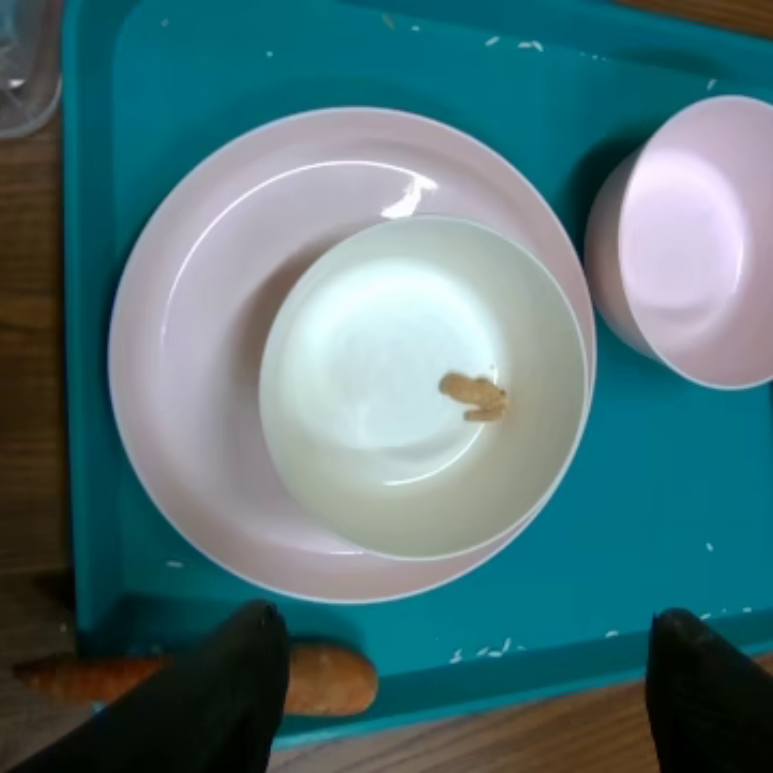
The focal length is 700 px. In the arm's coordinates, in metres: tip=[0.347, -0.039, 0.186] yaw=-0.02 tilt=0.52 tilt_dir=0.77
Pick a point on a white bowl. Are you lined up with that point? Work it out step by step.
White bowl: pixel (428, 301)
Spot straight below the gripper: (290, 442)
Gap right in the image ≈ 0.057 m
Gap up in the image ≈ 0.051 m
Image right, in the arm's axes = (cos(yaw), sin(yaw)) = (cos(-0.02), sin(-0.02)) = (1.000, -0.020)
Image up, in the arm's axes = (-sin(yaw), cos(yaw)) = (0.020, 1.000)
Move = gap right * image right + gap up * image up = 0.057 * (1.000, -0.020) + 0.051 * (0.020, 1.000) = (0.058, 0.050) m
New position = tip + move = (0.347, -0.039) + (0.058, 0.050) = (0.405, 0.011) m
Length of the move = sqrt(0.058^2 + 0.050^2) = 0.077 m
Lined up (within 0.02 m)? 0.077 >= 0.02, so no
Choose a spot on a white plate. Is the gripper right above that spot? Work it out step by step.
White plate: pixel (336, 170)
Spot straight below the gripper: (290, 442)
Gap right in the image ≈ 0.018 m
Gap up in the image ≈ 0.097 m
Image right, in the arm's axes = (cos(yaw), sin(yaw)) = (cos(-0.02), sin(-0.02)) = (1.000, -0.020)
Image up, in the arm's axes = (-sin(yaw), cos(yaw)) = (0.020, 1.000)
Move = gap right * image right + gap up * image up = 0.018 * (1.000, -0.020) + 0.097 * (0.020, 1.000) = (0.020, 0.097) m
New position = tip + move = (0.347, -0.039) + (0.020, 0.097) = (0.367, 0.058) m
Length of the move = sqrt(0.020^2 + 0.097^2) = 0.099 m
Lined up (within 0.02 m)? 0.099 >= 0.02, so no
